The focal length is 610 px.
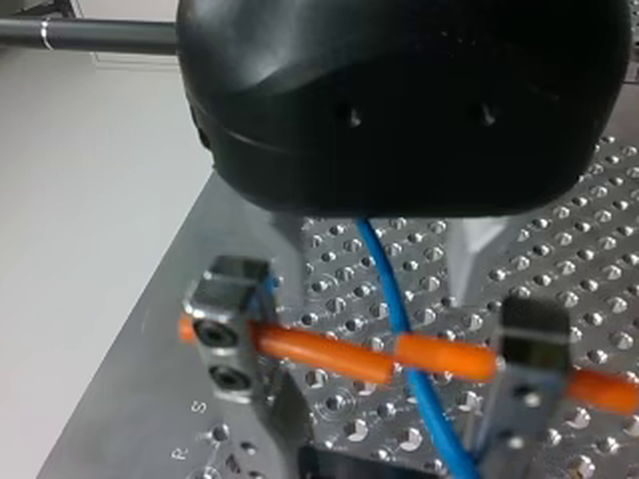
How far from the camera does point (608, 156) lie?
13.41 inches

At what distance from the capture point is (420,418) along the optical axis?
0.220 meters

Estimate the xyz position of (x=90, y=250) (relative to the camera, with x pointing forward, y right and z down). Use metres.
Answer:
(1.365, -0.508, 0.025)

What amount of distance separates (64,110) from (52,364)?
35.66 inches

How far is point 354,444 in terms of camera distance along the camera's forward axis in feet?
0.701

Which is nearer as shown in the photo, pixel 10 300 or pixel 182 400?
pixel 182 400

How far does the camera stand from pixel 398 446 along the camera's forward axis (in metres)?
0.212

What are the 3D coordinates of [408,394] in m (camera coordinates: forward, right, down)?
(0.230, 0.034, 0.059)

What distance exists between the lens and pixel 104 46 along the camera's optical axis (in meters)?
0.587

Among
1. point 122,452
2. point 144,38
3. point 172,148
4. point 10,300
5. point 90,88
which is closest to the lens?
point 122,452

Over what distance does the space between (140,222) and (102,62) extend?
77.9cm

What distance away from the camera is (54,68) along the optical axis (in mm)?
1967

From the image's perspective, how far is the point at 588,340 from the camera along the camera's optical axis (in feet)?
0.792

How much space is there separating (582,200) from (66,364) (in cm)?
106.5

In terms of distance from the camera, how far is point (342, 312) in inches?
10.31

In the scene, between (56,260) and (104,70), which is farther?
(104,70)

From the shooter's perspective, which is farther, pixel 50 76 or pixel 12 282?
pixel 50 76

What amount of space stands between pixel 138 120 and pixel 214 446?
1618mm

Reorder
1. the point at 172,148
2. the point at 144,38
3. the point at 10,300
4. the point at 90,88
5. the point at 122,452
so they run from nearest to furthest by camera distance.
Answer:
the point at 122,452, the point at 144,38, the point at 10,300, the point at 172,148, the point at 90,88

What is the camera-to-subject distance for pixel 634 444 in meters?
0.210

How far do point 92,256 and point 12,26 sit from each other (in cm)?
81.3

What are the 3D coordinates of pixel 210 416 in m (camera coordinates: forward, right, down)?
(0.229, -0.041, 0.067)

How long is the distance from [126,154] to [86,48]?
3.453ft
